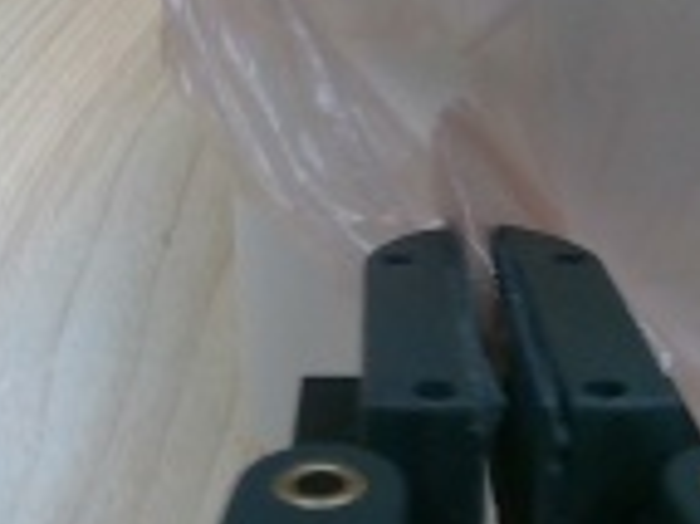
Please tell me the depth of the point at (61,482) as seen from the camera. Answer in cm.
20.0cm

what is distance of the point at (394,129) to the camera
Answer in cm.
13.2cm

What is the distance between the camera and the point at (565,183)? Answer in cm.
13.3cm

Which object lies further away from the lens, the point at (560,462) or the point at (134,433)?
The point at (134,433)

distance from camera to the point at (173,487)? Answer in cm.
20.2cm

I want to know how far the point at (389,208) is from the camera. Answer in cm.
13.7cm

